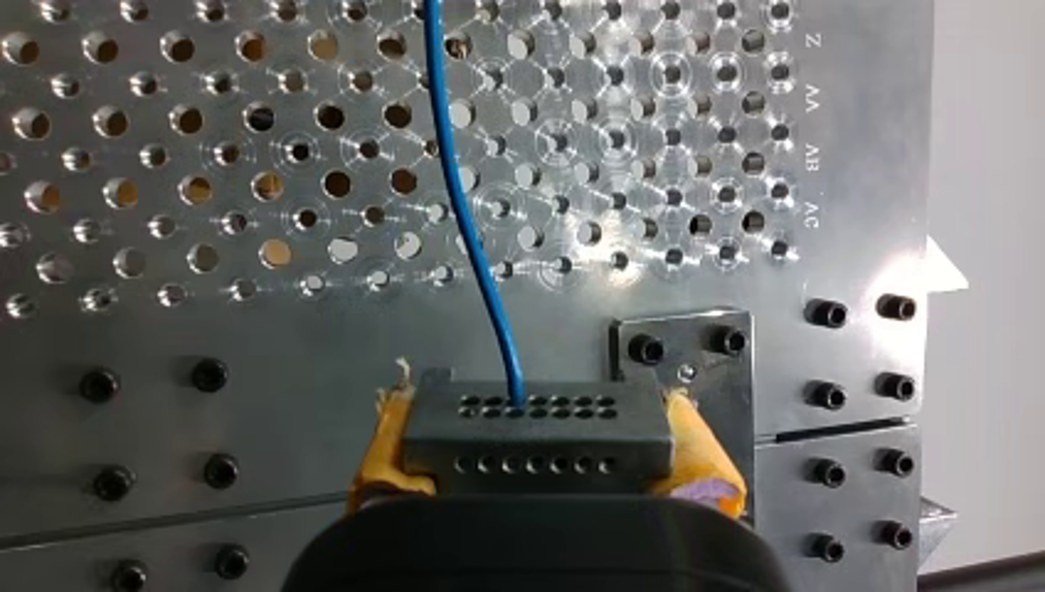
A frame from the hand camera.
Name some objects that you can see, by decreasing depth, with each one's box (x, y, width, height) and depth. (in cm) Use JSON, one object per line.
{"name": "black bolt", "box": [880, 520, 34, 30], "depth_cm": 28.8}
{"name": "black bolt", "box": [877, 449, 40, 30], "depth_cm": 28.3}
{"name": "black bolt", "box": [811, 535, 34, 27], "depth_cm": 28.1}
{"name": "small metal plate", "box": [757, 424, 162, 168], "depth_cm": 28.0}
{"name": "black bolt", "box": [875, 372, 42, 30], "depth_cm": 27.9}
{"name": "black bolt", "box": [877, 294, 40, 27], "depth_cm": 27.7}
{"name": "black bolt", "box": [813, 459, 32, 29], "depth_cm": 27.6}
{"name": "black bolt", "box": [808, 382, 40, 30], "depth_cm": 27.2}
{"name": "black bolt", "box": [806, 301, 42, 27], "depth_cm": 26.8}
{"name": "small metal plate", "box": [609, 311, 148, 180], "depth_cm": 26.0}
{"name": "black bolt", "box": [712, 328, 37, 30], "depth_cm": 25.7}
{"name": "black bolt", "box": [628, 333, 37, 32], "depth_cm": 24.8}
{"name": "black bolt", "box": [214, 545, 35, 35], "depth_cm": 23.4}
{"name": "black bolt", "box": [205, 454, 34, 37], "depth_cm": 22.9}
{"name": "black bolt", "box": [190, 358, 39, 34], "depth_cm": 22.4}
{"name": "black bolt", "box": [91, 466, 45, 37], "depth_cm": 22.3}
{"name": "black bolt", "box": [79, 368, 42, 37], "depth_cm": 21.8}
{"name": "small metal plate", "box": [404, 372, 269, 121], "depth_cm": 10.8}

